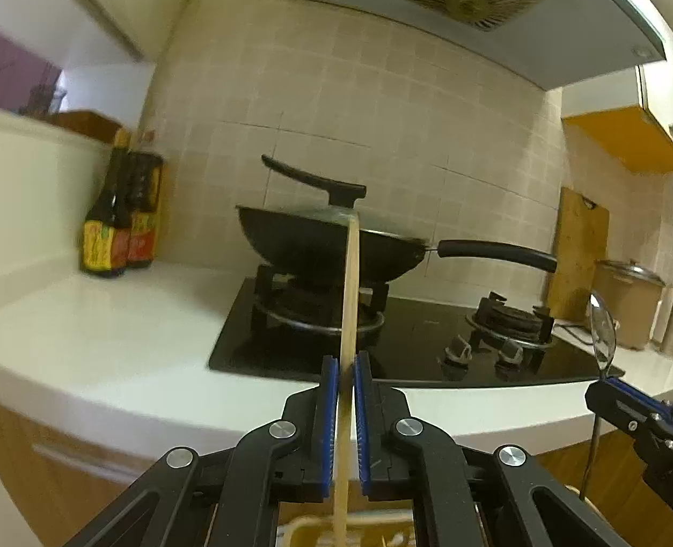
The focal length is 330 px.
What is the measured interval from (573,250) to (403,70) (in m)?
0.810

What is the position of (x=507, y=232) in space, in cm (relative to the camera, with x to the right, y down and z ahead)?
(51.7, -12.9, 90.2)

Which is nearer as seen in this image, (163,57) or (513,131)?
(163,57)

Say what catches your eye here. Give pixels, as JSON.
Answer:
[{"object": "spoon", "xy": [602, 330]}, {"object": "wooden chopstick", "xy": [349, 304]}]

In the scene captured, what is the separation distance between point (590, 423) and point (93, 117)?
100.7 centimetres

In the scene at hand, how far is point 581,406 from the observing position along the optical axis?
12.94 inches

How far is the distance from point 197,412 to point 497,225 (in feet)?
3.018

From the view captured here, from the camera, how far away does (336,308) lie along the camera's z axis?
19.97 inches

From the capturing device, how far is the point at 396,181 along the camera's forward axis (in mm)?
815

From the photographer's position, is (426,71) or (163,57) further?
(426,71)

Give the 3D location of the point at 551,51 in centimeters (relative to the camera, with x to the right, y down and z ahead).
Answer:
(59.7, -63.4, 62.2)

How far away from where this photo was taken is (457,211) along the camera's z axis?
0.860 m

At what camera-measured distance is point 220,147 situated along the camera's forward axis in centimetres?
72.4

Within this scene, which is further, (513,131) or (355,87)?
(513,131)

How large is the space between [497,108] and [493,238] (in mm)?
405

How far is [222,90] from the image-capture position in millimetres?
695

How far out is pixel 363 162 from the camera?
2.599ft

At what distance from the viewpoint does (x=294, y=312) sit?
49.3 centimetres
